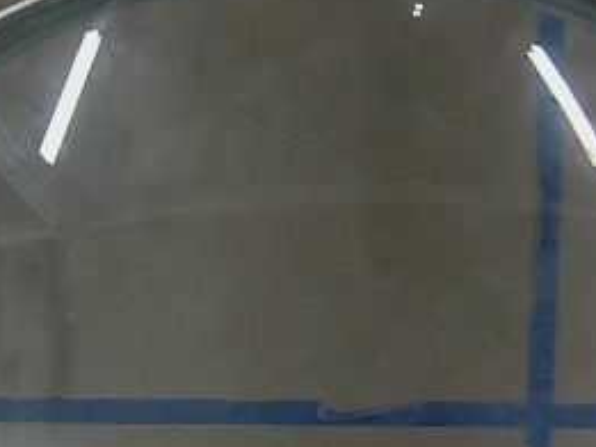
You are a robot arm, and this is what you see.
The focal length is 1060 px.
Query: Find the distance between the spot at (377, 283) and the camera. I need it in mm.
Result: 376 mm
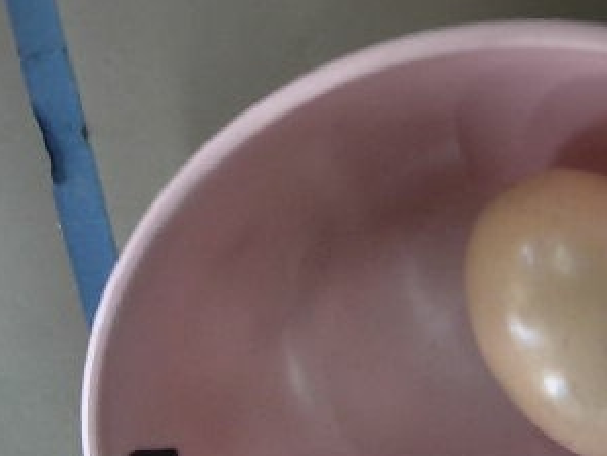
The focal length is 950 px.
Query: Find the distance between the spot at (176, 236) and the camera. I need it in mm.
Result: 147 mm
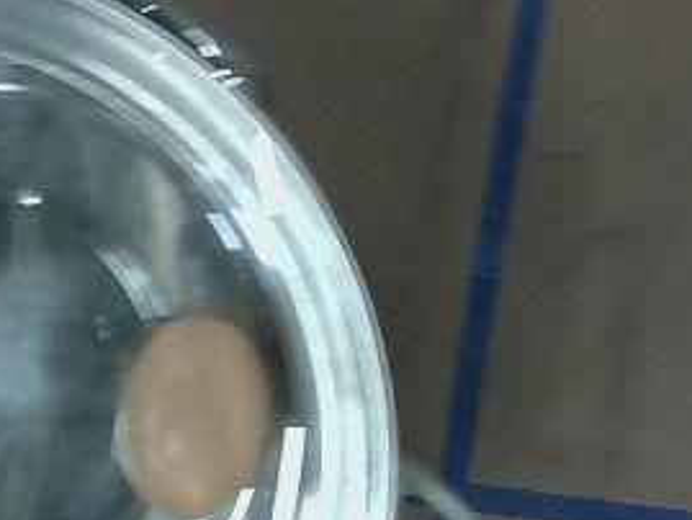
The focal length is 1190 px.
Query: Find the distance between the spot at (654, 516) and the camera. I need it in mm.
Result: 412 mm
